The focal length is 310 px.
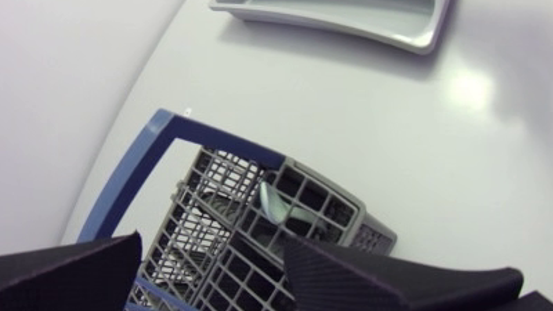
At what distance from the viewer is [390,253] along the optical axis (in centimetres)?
25.4

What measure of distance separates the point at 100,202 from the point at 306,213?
0.374 feet

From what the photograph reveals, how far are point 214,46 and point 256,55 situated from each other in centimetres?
11.3

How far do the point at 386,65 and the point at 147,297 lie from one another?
12.84 inches

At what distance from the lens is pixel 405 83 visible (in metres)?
0.30

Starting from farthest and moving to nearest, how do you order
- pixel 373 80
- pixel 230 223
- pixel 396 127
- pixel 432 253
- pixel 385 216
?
pixel 373 80
pixel 396 127
pixel 385 216
pixel 432 253
pixel 230 223

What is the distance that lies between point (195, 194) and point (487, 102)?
0.897 ft

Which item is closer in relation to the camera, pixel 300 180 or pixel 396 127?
pixel 300 180

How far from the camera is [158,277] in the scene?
23.1cm

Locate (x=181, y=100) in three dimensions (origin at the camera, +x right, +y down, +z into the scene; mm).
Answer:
(-161, -96, 515)

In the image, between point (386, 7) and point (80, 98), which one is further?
point (80, 98)

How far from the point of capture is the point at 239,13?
17.18 inches

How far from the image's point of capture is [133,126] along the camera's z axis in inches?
23.20

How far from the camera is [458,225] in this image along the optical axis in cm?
22.9

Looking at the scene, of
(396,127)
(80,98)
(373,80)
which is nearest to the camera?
(396,127)

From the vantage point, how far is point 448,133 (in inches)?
10.18

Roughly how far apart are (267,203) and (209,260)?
7.3cm

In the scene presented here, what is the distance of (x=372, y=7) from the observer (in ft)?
1.14

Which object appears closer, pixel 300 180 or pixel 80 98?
pixel 300 180

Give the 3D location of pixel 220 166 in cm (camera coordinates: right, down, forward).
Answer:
(-4.2, 0.8, 23.3)

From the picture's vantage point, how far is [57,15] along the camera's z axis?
0.49 m

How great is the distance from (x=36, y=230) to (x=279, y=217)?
0.74 meters

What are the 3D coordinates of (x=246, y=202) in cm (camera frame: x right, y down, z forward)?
(-1.9, 3.1, 20.5)
